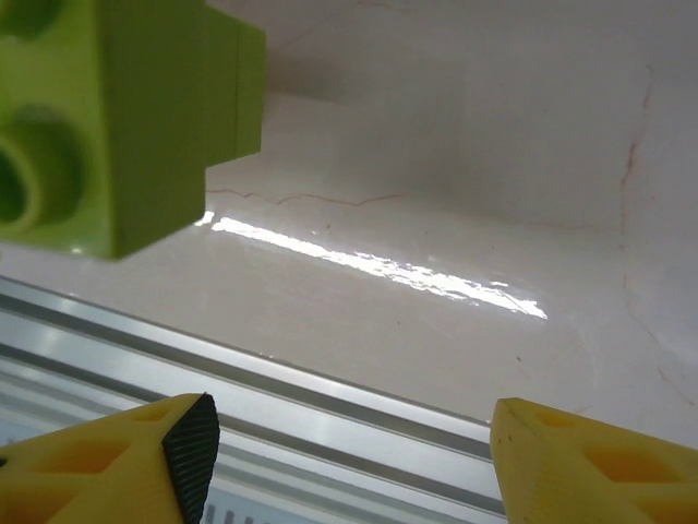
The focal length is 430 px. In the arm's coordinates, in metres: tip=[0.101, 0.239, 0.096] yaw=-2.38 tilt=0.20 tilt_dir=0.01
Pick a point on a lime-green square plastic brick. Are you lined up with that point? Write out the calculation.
Lime-green square plastic brick: pixel (127, 95)
Where the gripper would land: (383, 278)
Error right in the picture ≈ -0.029 m
Error up in the picture ≈ 0.065 m
Picture right, in the arm's axes = (cos(yaw), sin(yaw)) = (cos(-2.38), sin(-2.38)) = (-0.724, -0.690)
Picture up, in the arm's axes = (-sin(yaw), cos(yaw)) = (0.690, -0.724)
Move = error right × picture right + error up × picture up = -0.029 × (-0.724, -0.690) + 0.065 × (0.690, -0.724) = (0.066, -0.027) m
New position = tip + move = (0.101, 0.239) + (0.066, -0.027) = (0.167, 0.212) m
Length of the move = √(0.066² + (-0.027)²) = 0.071 m
Lined up (within 0.02 m)? 0.071 ≥ 0.02, so no
